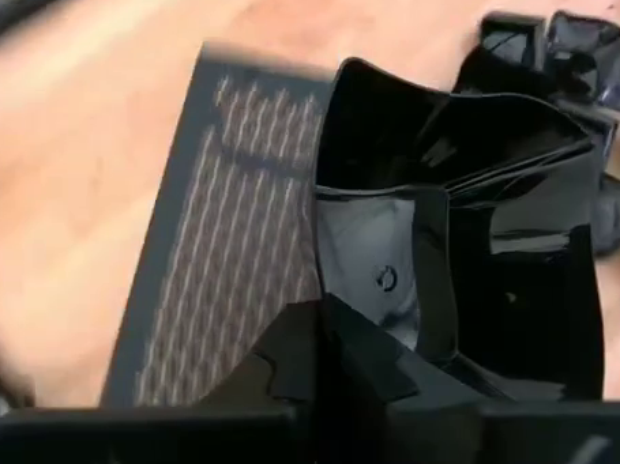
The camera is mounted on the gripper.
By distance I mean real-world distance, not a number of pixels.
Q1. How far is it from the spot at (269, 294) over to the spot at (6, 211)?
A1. 28.3 cm

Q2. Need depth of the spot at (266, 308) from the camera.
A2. 22.4 cm

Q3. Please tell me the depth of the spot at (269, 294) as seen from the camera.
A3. 22.6 cm

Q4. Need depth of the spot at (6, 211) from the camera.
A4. 36.0 cm

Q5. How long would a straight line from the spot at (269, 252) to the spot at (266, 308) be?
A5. 2.9 cm

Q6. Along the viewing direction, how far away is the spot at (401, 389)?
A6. 6.2 cm

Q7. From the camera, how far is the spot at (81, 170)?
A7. 37.5 cm

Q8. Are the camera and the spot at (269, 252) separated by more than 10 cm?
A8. Yes

